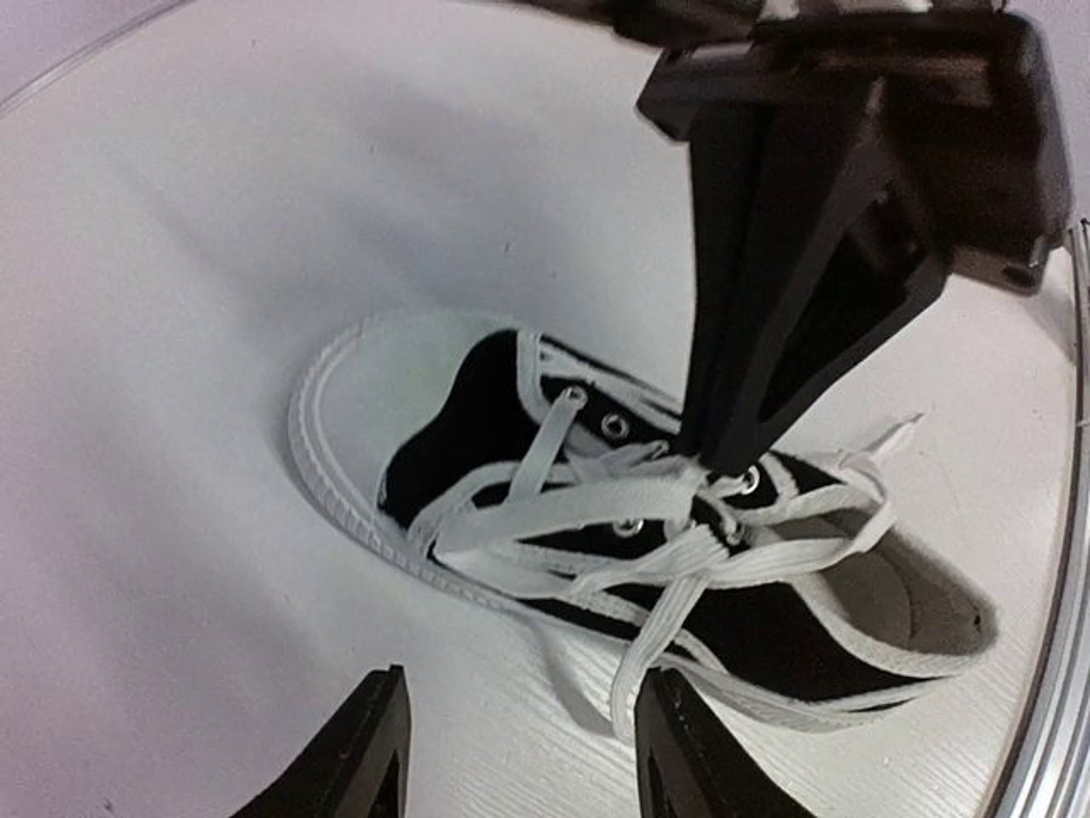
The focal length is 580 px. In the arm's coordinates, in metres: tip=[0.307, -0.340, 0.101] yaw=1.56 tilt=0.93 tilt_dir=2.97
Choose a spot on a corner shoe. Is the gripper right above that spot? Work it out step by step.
Corner shoe: pixel (486, 455)
Where the gripper would land: (473, 680)
Error right in the picture ≈ -0.003 m
Error up in the picture ≈ 0.065 m
Picture right, in the arm's axes = (cos(yaw), sin(yaw)) = (cos(1.56), sin(1.56)) = (0.011, 1.000)
Picture up, in the arm's axes = (-sin(yaw), cos(yaw)) = (-1.000, 0.011)
Move = error right × picture right + error up × picture up = -0.003 × (0.011, 1.000) + 0.065 × (-1.000, 0.011) = (-0.065, -0.002) m
Target = tip + move = (0.307, -0.340) + (-0.065, -0.002) = (0.242, -0.342) m
Length of the move = √((-0.065)² + (-0.002)²) = 0.065 m
Lined up (within 0.02 m)? 0.065 ≥ 0.02, so no
